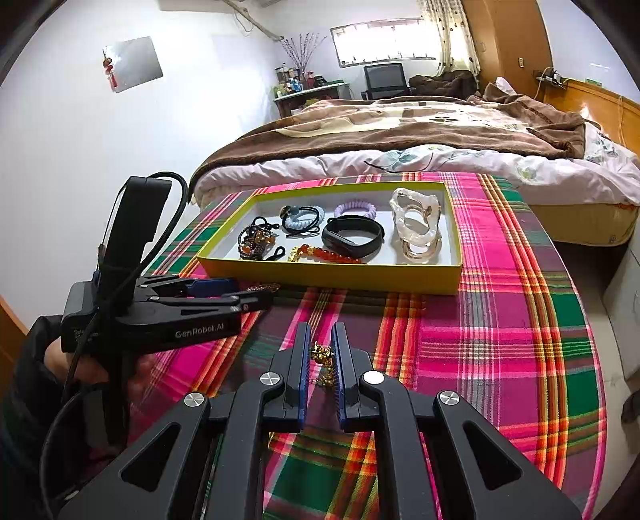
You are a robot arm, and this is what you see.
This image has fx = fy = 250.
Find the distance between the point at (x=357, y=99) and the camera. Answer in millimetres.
The estimated depth of the point at (x=357, y=99) from the camera is 2247 millimetres.
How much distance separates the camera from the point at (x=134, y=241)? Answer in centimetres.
From the viewpoint of this photo, the point at (x=134, y=241) is 10.9 centimetres away.
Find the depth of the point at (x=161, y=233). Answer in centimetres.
In this image, the depth of the point at (x=161, y=233) is roughly 128.9 centimetres.
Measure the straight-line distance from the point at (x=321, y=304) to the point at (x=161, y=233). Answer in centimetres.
Straight-line distance, the point at (x=321, y=304) to the point at (x=161, y=233): 147.0 centimetres.
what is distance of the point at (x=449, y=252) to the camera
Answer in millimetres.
The range from the camera to the point at (x=449, y=252) is 218 millimetres.
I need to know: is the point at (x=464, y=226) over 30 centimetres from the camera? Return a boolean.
False
